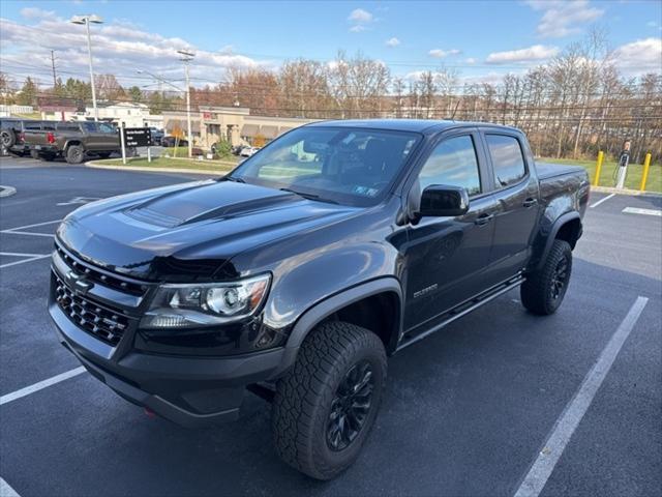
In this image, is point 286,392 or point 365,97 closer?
point 286,392

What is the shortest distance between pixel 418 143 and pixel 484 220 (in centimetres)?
88

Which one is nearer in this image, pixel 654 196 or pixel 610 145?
pixel 654 196

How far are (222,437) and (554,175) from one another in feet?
13.2

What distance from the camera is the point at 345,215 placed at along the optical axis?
2566 mm

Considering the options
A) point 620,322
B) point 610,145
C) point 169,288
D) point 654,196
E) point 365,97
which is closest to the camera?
point 169,288

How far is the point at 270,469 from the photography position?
2629 millimetres

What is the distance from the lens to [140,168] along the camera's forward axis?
20.6 metres

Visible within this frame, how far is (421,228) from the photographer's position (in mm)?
2912

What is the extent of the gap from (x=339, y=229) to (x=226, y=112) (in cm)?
6739

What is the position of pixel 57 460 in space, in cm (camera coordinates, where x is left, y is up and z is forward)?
(155, -120, 264)

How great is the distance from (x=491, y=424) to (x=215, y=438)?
1.81 meters

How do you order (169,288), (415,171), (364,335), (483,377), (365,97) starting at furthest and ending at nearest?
(365,97), (483,377), (415,171), (364,335), (169,288)

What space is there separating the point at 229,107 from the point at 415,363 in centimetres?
6987

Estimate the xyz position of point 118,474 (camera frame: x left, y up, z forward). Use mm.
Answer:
(1164, -1238, 2549)

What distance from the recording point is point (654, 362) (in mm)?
4102

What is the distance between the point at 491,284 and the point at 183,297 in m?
2.87

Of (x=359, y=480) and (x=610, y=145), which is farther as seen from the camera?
(x=610, y=145)

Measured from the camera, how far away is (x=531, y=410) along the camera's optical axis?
330cm

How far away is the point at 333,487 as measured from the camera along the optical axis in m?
2.53

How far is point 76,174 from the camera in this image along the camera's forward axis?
56.5 feet

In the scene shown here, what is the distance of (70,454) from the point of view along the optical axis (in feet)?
8.87

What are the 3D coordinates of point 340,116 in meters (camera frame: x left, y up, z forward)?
(-1.32, 17.65, 62.28)
